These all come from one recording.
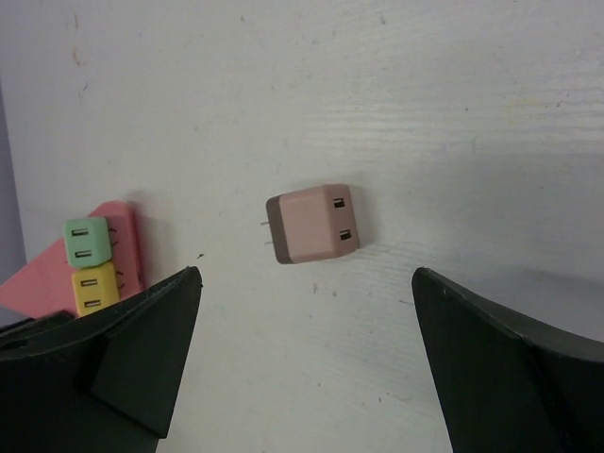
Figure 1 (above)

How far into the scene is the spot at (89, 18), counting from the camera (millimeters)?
about 378 mm
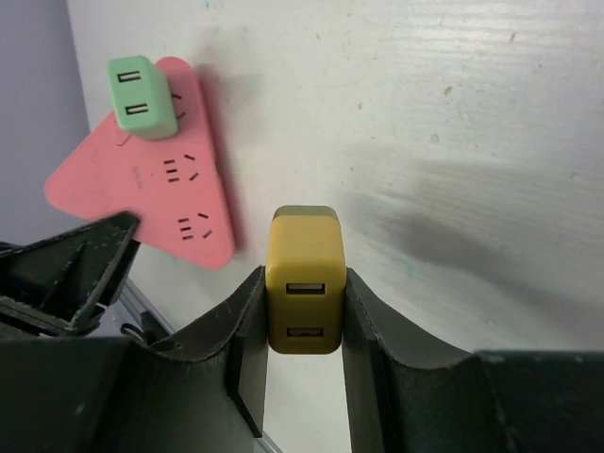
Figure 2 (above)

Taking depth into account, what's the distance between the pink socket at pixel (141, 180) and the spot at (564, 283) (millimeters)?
about 247 mm
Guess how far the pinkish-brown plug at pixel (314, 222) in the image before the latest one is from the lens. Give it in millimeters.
about 202 mm
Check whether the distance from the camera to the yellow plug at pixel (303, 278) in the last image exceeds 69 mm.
yes
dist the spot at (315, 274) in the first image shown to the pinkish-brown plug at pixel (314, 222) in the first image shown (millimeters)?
about 50 mm
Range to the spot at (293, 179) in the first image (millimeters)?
about 239 mm
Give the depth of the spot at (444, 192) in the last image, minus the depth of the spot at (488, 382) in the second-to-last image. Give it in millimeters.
70 mm
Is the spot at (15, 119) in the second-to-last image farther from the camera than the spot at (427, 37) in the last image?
yes
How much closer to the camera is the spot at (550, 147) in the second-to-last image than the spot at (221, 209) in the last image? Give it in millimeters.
119 mm
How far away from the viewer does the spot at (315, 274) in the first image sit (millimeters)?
about 240 mm
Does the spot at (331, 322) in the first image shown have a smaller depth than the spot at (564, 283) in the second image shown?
no
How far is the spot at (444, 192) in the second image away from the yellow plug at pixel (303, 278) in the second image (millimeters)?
about 77 mm
